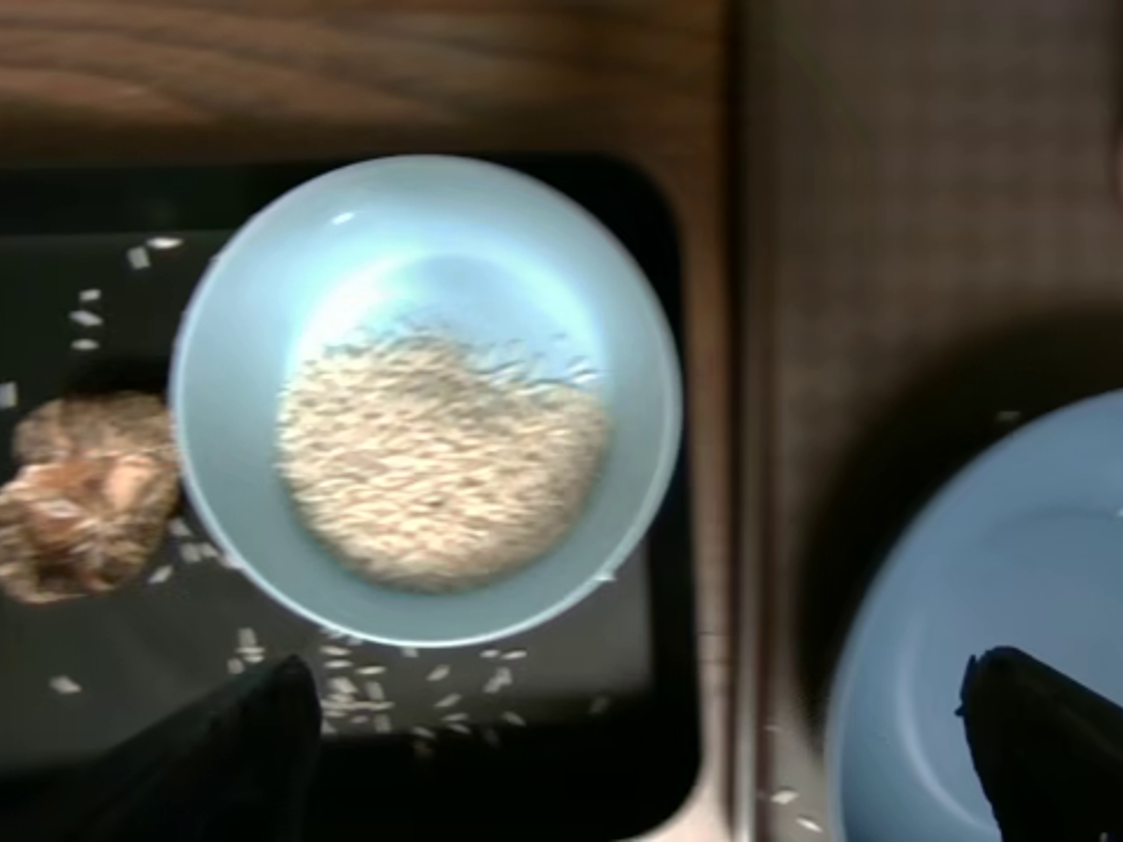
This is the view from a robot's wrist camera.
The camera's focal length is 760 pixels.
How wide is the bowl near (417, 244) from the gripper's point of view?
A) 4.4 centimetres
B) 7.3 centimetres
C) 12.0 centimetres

C) 12.0 centimetres

